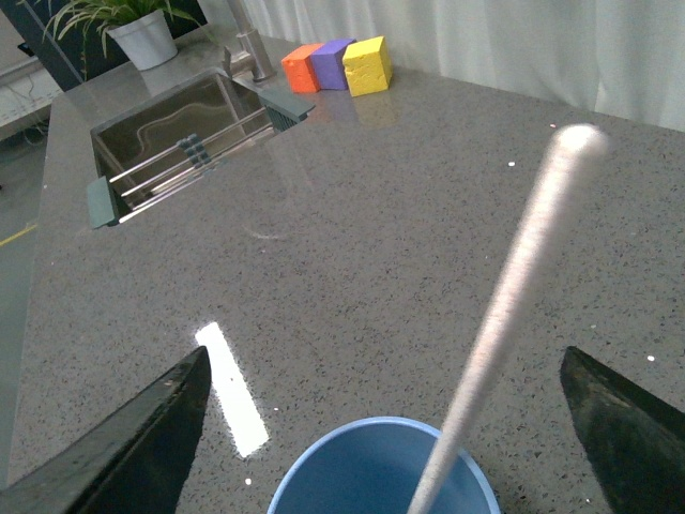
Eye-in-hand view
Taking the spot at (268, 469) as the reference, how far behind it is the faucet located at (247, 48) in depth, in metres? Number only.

0.536

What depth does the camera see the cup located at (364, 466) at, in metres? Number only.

0.191

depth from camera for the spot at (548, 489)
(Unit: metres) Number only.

0.220

